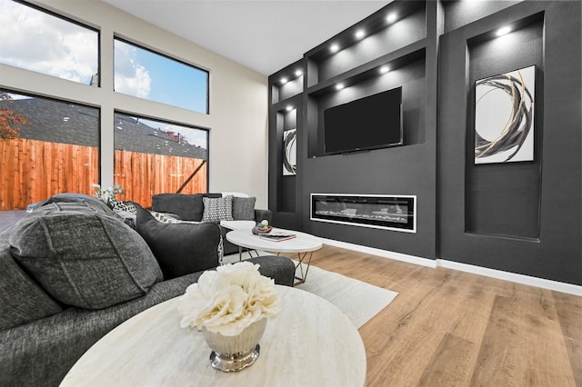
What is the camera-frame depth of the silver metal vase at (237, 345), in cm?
52.9
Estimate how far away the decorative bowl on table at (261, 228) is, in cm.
243.8
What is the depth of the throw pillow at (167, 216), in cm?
140.0
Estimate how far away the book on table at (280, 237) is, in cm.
226.8
